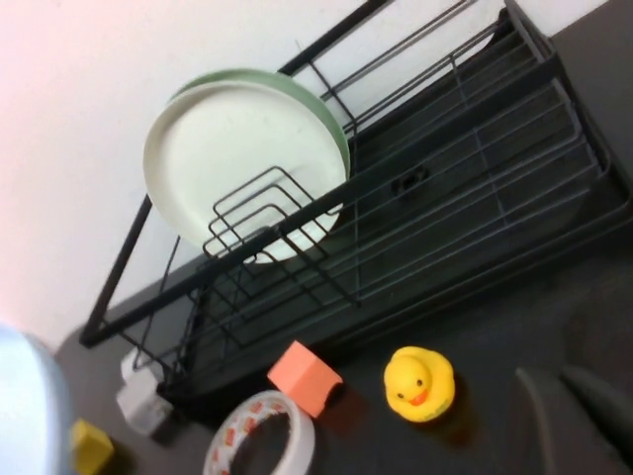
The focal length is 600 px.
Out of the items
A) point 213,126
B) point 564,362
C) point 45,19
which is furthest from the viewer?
point 45,19

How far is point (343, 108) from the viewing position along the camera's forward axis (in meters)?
0.719

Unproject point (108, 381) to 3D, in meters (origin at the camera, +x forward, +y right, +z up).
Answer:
(0.710, -0.242, -0.154)

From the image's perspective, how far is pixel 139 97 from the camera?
2.308 ft

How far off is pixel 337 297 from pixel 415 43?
0.332m

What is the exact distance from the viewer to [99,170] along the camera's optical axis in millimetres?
763

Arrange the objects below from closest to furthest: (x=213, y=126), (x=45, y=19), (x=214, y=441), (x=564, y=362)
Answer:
(x=564, y=362)
(x=214, y=441)
(x=213, y=126)
(x=45, y=19)

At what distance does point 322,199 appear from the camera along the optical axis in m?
0.400

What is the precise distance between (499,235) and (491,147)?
4.63 inches

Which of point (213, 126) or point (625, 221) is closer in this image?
point (625, 221)

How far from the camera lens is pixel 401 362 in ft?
1.309

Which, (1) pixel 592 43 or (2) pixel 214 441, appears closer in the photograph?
(2) pixel 214 441

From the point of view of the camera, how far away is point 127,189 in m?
0.780

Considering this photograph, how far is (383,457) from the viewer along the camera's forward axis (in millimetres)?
398

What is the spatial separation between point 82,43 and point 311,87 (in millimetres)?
257

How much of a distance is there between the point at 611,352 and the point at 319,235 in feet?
1.045

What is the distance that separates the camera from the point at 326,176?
570 mm

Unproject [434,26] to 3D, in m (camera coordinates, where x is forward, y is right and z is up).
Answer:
(0.671, 0.134, 0.250)

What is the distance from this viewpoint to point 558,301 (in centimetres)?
39.6

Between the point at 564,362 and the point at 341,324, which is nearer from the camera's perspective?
the point at 564,362

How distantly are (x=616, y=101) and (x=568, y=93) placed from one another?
4.52 inches

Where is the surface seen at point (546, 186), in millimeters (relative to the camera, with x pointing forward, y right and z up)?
(461, 177, 49)

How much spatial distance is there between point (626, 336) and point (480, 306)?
0.104 meters
